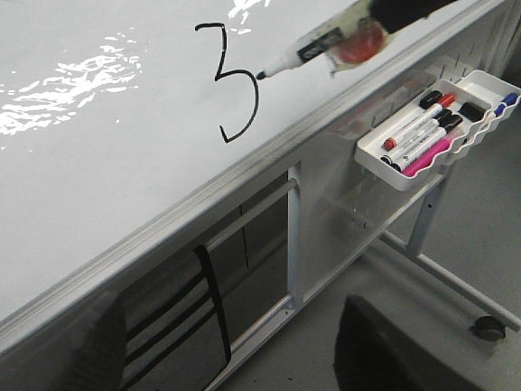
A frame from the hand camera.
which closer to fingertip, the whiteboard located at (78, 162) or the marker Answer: The closer one is the marker.
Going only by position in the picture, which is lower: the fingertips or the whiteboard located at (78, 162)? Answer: In the picture, the fingertips appear lower than the whiteboard located at (78, 162).
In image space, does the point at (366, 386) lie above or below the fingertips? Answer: The point at (366, 386) appears below the fingertips in the 2D image.
